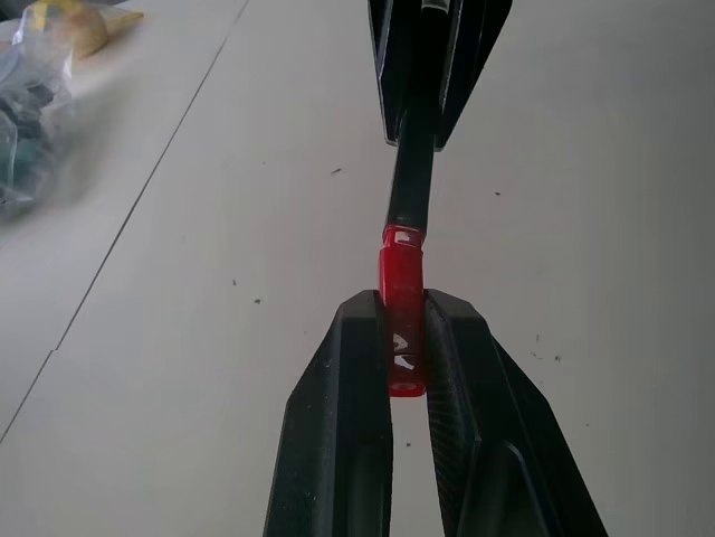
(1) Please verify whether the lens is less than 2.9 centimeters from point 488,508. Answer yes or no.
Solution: No
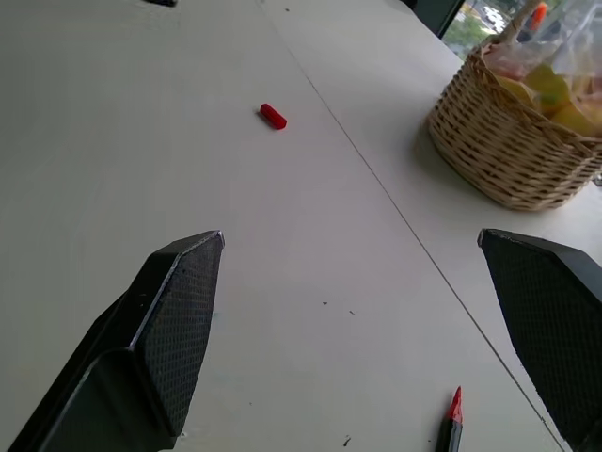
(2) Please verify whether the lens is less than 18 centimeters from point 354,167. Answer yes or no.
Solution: No
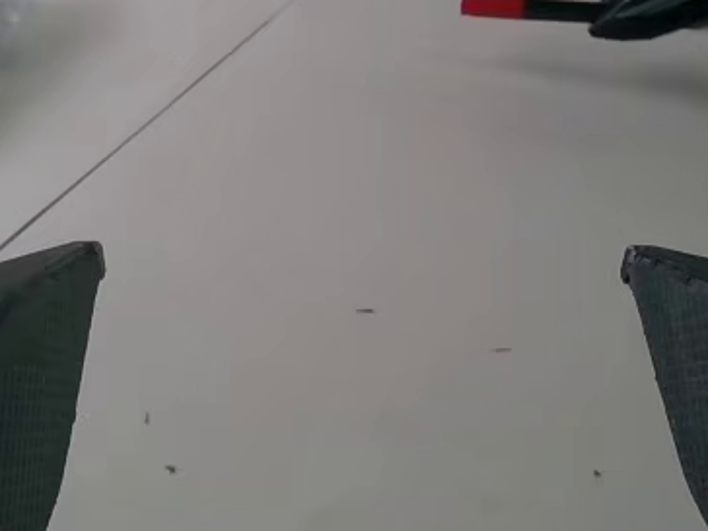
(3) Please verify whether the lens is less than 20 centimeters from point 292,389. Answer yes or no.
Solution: No
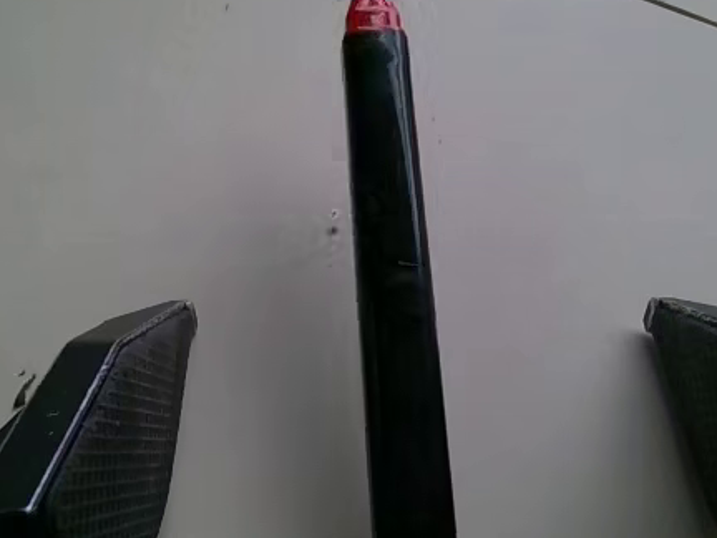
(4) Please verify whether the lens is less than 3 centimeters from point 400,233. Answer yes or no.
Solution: No
